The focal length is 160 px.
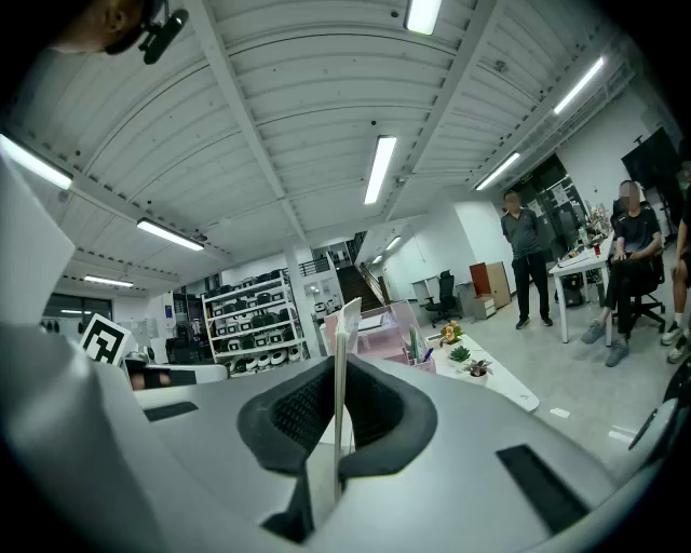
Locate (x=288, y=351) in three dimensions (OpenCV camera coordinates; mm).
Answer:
(-1087, 1552, 2967)

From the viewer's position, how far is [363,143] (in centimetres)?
171.9

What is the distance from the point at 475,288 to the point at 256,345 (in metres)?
4.715

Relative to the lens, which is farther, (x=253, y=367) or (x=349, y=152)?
(x=253, y=367)

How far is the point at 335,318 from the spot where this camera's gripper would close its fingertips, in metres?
0.606

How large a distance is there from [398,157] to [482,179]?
6.461ft

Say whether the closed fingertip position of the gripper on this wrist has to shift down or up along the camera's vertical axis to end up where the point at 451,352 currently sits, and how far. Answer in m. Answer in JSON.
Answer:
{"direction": "down", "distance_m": 0.261}

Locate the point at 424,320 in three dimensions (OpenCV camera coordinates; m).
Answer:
(1.951, 1.125, 3.601)

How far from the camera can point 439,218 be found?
3441 millimetres

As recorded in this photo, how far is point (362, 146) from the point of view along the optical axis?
1771 mm

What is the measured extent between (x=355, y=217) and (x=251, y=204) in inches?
88.97

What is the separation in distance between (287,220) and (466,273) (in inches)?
153.51

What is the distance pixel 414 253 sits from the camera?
15.858 feet

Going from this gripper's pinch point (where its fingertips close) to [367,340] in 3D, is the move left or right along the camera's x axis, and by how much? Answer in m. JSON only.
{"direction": "right", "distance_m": 0.100}

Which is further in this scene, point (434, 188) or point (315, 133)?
point (434, 188)

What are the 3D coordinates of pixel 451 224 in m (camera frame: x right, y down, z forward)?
(2.390, -1.091, 3.137)

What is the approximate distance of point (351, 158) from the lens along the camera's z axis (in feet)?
6.342

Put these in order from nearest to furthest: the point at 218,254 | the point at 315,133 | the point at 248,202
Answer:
the point at 315,133
the point at 248,202
the point at 218,254

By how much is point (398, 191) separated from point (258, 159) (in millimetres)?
2383

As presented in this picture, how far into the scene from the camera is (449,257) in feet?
11.352

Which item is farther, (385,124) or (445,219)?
(445,219)

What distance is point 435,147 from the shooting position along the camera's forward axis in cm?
193.5

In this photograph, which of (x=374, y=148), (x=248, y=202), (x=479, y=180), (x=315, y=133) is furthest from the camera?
(x=479, y=180)

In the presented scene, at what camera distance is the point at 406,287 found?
5689 mm

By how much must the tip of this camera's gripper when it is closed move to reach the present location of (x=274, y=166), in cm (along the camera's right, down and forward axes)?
(-84.6, -137.6, 161.9)

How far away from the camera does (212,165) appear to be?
52.56 inches

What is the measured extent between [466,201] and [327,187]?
3.088 meters
